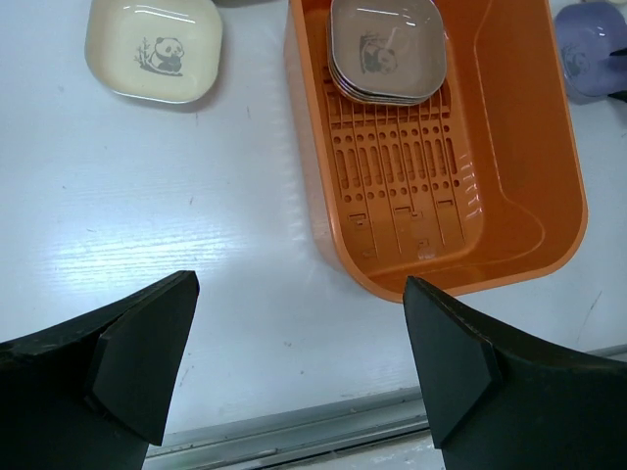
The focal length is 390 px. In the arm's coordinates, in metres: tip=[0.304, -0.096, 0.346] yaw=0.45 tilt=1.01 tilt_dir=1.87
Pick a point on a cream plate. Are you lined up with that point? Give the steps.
Cream plate: at (156, 49)
Going straight down, the gripper lands at: (246, 279)
Offset right in the image ≈ -0.119 m
Offset up in the image ≈ 0.277 m
Image right, in the arm's axes = (cos(yaw), sin(yaw)) = (cos(0.45), sin(0.45)) = (0.900, 0.435)
Image up, in the arm's axes = (-sin(yaw), cos(yaw)) = (-0.435, 0.900)
Move = offset right × image right + offset up × image up = -0.119 × (0.900, 0.435) + 0.277 × (-0.435, 0.900) = (-0.228, 0.198) m
Target = tip + move = (0.304, -0.096) + (-0.228, 0.198) = (0.076, 0.102) m
Length of the move = √((-0.228)² + 0.198²) = 0.302 m
Lined up (within 0.02 m)? 0.302 ≥ 0.02, so no
